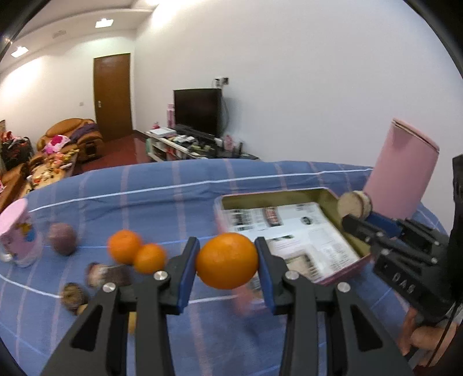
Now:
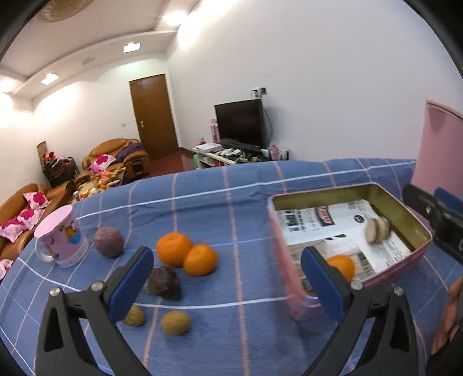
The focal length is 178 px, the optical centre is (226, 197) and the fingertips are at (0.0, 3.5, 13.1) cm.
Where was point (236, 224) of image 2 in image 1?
[185, 221]
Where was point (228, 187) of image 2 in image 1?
[178, 184]
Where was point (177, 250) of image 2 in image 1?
[128, 249]
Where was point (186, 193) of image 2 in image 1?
[137, 188]
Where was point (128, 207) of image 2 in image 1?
[80, 200]
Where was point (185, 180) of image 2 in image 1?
[136, 173]
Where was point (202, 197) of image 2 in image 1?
[153, 193]
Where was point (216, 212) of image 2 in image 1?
[165, 208]
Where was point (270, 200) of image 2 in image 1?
[219, 199]
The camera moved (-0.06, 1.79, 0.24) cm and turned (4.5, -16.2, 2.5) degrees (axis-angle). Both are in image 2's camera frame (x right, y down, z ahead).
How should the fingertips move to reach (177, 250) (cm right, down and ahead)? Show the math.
Match in image 1: (128, 249)
Lens distortion: too large to triangulate
Depth by eye: about 19.9 cm
Right of the camera: about -5.8 cm
Down from the camera: about 6.2 cm
From the fingertips = (right, down, depth) - fingertips = (-5.8, 6.2, 19.9) - (0.0, 3.5, 13.1) = (-5.8, 2.7, 6.8) cm
Between the fingers? no
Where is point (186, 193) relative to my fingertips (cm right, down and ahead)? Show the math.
Match in image 1: (137, 188)
Lens distortion: too large to triangulate
Depth by eye: about 28.8 cm
Right of the camera: about -6.7 cm
Down from the camera: about -0.7 cm
From the fingertips = (right, down, depth) - fingertips = (-6.7, -0.7, 28.8) - (0.0, 3.5, 13.1) = (-6.7, -4.2, 15.7) cm
Between the fingers? no
